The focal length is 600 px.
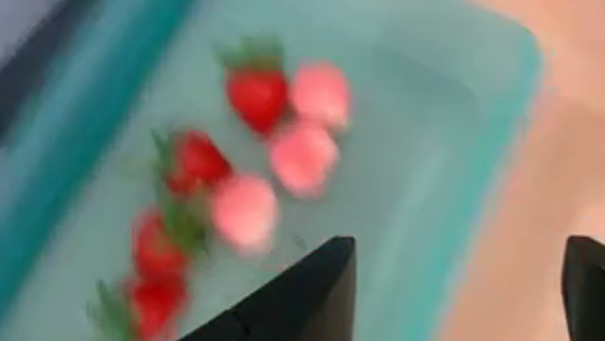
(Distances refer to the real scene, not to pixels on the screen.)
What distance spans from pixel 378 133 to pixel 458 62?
0.199 feet

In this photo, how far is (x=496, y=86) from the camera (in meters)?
0.324

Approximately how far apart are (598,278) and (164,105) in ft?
0.880

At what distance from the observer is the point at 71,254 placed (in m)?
0.305

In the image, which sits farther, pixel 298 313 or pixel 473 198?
pixel 473 198

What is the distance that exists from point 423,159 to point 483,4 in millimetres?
101

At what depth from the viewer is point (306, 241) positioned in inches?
12.06

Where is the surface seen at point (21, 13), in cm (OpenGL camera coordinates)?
(-14.3, 8.1, -33.8)

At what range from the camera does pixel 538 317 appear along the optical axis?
0.968 feet

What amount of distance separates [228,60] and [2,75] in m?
0.111

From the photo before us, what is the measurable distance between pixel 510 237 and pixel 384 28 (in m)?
0.130

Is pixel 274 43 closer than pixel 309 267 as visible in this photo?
No

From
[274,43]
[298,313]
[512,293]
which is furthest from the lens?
[274,43]

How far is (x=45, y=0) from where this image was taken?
339 mm

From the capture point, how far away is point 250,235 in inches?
11.28

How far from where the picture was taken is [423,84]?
12.81 inches

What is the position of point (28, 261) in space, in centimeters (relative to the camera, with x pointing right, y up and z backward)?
(-12.2, -4.1, -29.8)

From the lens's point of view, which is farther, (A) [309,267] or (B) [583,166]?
(B) [583,166]

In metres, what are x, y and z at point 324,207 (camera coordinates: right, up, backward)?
(0.013, -0.019, -0.310)

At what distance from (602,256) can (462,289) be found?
22.0 centimetres

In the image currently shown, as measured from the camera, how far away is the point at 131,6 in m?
0.287

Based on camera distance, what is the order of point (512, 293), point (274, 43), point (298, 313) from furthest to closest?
point (274, 43), point (512, 293), point (298, 313)

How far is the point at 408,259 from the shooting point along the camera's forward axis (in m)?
0.303
